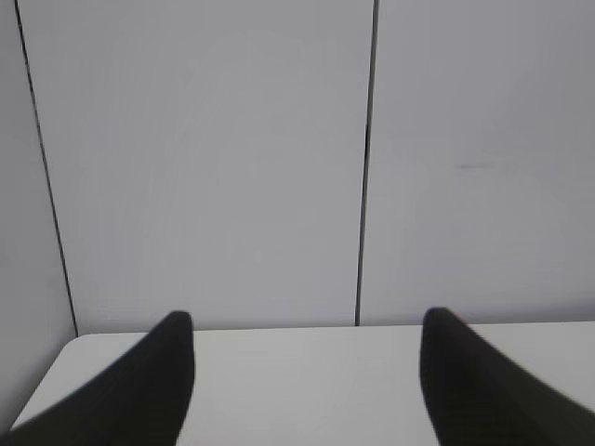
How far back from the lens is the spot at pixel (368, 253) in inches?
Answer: 23.1 inches
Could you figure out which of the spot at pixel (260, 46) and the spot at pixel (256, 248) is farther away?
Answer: the spot at pixel (256, 248)
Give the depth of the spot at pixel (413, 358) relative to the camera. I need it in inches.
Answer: 21.0 inches
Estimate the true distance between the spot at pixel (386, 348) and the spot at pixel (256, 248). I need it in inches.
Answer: 7.9 inches
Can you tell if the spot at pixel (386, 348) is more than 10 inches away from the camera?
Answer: yes
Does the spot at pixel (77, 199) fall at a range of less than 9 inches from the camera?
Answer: no
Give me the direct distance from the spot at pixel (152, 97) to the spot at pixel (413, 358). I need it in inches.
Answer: 16.6 inches
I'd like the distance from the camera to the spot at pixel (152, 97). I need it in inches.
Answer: 20.2 inches
